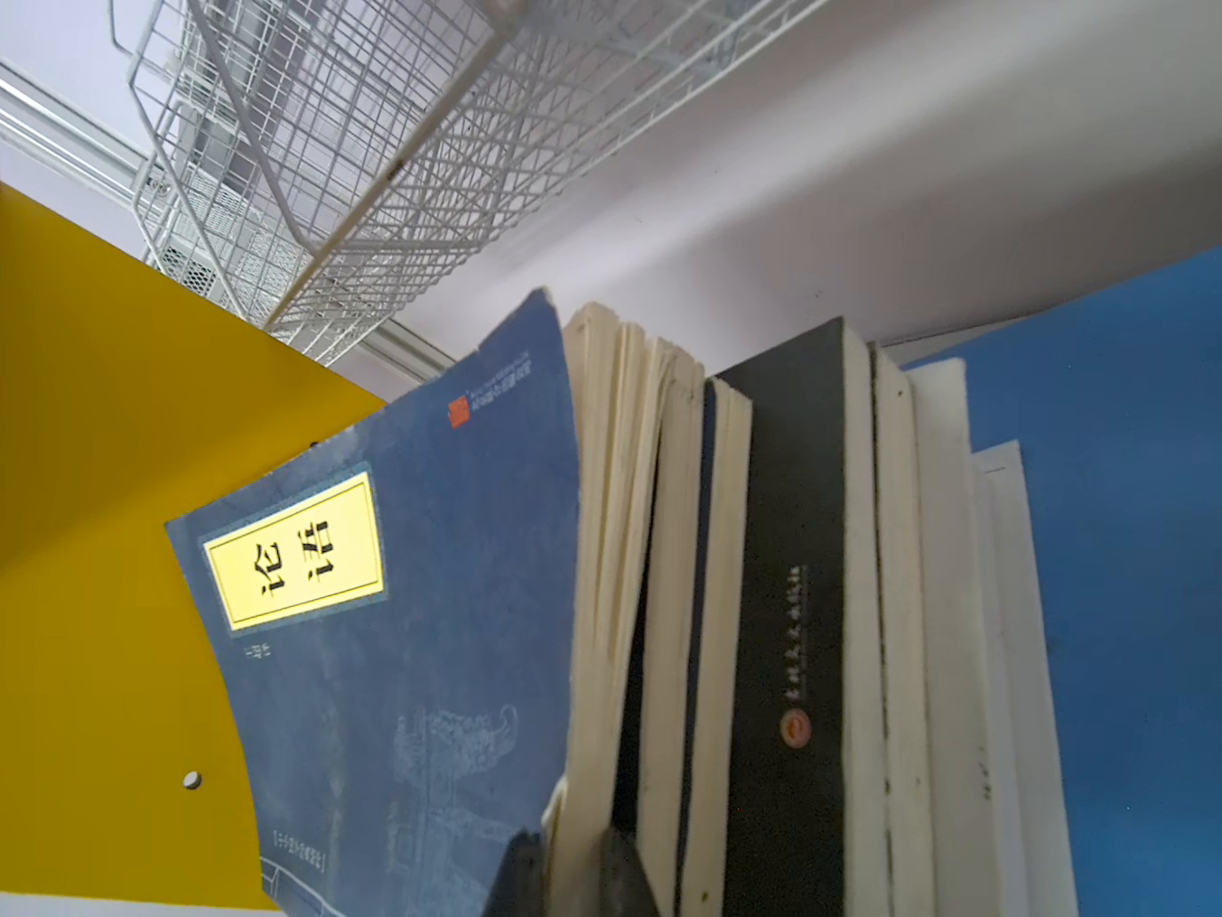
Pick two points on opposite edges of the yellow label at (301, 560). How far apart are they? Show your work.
Actual span ~ 2.8 cm
Endpoints: (285, 510), (318, 609)
Span in the image = sqrt((318 - 285)**2 + (609 - 510)**2) = 104 px
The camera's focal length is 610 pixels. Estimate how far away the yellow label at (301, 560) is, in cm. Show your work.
Distance = focal length * actual span / span in the image = 610 * 2.8 / 104 = 16.4 cm
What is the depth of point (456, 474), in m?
0.12
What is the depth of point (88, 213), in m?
0.51
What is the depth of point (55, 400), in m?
0.21
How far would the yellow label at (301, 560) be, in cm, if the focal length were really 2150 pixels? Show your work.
Distance = focal length * actual span / span in the image = 2150 * 2.8 / 104 = 57.9 cm
